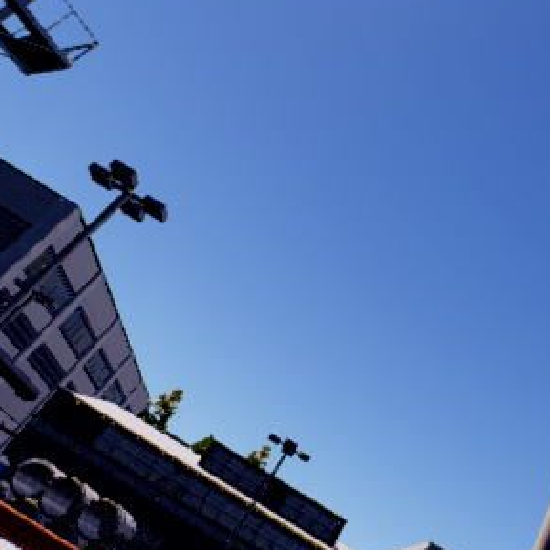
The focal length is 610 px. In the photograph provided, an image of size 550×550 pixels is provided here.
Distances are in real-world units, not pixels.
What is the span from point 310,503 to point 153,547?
34.0 feet

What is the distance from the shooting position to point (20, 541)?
30.6m

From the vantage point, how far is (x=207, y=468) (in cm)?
4374

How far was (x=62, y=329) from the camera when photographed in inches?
1782

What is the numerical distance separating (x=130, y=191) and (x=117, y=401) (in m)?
48.8

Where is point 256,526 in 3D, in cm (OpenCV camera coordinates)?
(-64, 1583, 3943)

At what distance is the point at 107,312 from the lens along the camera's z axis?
50.0 meters

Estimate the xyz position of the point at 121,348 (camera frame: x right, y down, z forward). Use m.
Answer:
(-12.20, 6.37, 56.64)

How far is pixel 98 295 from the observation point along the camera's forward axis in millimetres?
46943

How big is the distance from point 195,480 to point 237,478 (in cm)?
401

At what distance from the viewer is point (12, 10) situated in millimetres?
17369

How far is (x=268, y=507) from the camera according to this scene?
42669 mm

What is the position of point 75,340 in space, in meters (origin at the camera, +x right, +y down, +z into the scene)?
(-13.48, 4.80, 48.36)

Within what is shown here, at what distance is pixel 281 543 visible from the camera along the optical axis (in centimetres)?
3900

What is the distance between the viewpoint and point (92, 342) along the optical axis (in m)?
51.0
